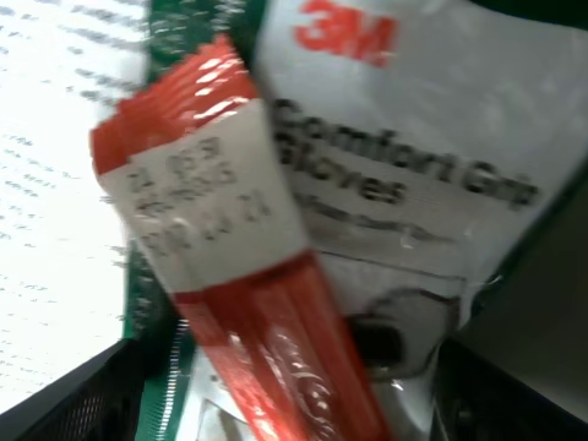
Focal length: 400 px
What depth does the camera see the point at [388, 45] at? Give it in inches.
The point at [388, 45] sits about 2.7 in away.
What's the depth of the point at [399, 105] in this frame? Give it in inches.
It's about 2.8 in away.
How far off is the point at [125, 83] from whoever took this picture? Give it in inches.
About 3.1 in.
The point at [298, 289] is how far from the camera? Give it in inches.
I'd say 2.9 in.
I'd like the distance from the camera to the point at [418, 93]. Give it in inches.
The point at [418, 93] sits about 2.8 in away.
